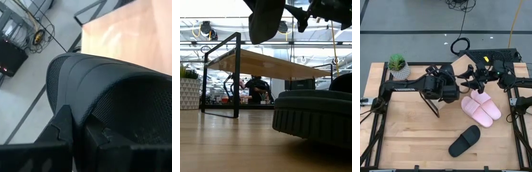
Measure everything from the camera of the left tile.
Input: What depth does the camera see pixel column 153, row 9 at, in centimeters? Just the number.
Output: 29.6
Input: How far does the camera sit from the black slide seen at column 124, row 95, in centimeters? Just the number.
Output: 13.7
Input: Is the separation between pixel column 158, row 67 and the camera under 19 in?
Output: yes
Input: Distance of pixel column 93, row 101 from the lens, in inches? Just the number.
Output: 3.2
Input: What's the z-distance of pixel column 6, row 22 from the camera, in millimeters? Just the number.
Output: 2213
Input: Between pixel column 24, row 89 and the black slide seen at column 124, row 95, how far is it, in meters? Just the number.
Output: 2.165
